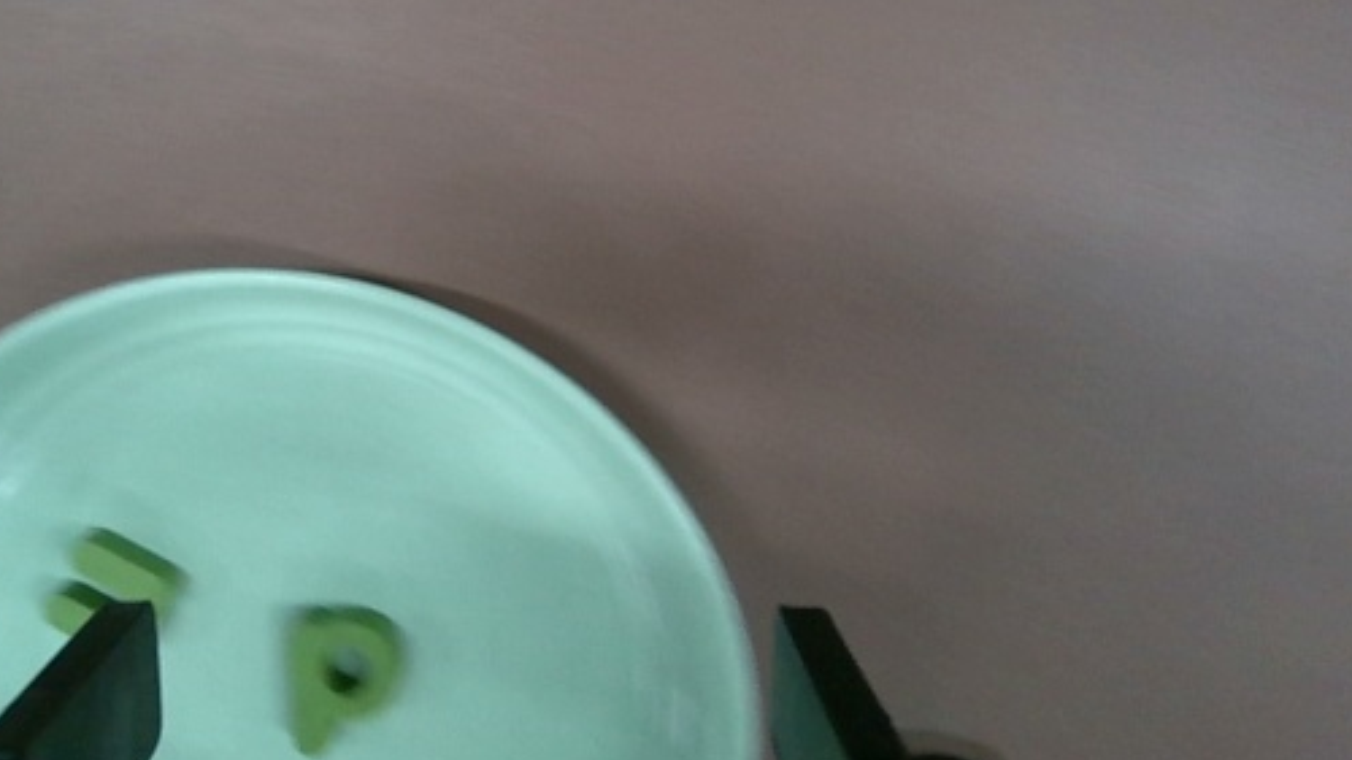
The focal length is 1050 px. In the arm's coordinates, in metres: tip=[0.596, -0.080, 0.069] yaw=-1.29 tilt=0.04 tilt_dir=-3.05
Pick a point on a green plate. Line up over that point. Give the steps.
Green plate: at (320, 439)
Going straight down, the gripper lands at: (486, 509)
Gap right in the image ≈ -0.036 m
Gap up in the image ≈ 0.016 m
Image right, in the arm's axes = (cos(yaw), sin(yaw)) = (cos(-1.29), sin(-1.29)) = (0.277, -0.961)
Image up, in the arm's axes = (-sin(yaw), cos(yaw)) = (0.961, 0.277)
Move = gap right * image right + gap up * image up = -0.036 * (0.277, -0.961) + 0.016 * (0.961, 0.277) = (0.005, 0.039) m
New position = tip + move = (0.596, -0.080) + (0.005, 0.039) = (0.601, -0.041) m
Distance to move = sqrt(0.005^2 + 0.039^2) = 0.039 m
Already lined up (within 0.02 m)? 0.039 >= 0.02, so no
